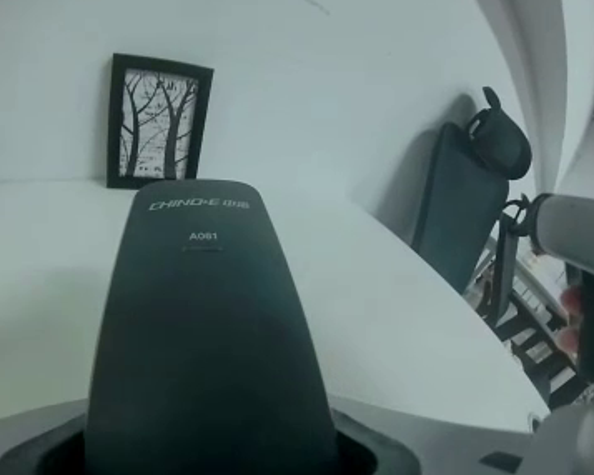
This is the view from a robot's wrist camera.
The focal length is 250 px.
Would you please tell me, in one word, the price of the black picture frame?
Unknown
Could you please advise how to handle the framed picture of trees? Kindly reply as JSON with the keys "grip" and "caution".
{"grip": "hold the frame gently by its side edges", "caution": "avoid pressing on the front or tipping it over"}
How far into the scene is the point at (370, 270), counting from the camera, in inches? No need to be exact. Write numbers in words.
thirteen inches
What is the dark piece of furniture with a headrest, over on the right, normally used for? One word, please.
Sitting
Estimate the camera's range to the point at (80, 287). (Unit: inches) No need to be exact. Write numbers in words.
five inches
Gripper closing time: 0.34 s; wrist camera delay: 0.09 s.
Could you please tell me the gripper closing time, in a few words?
0.34 s
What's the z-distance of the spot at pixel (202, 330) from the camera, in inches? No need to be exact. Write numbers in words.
three inches
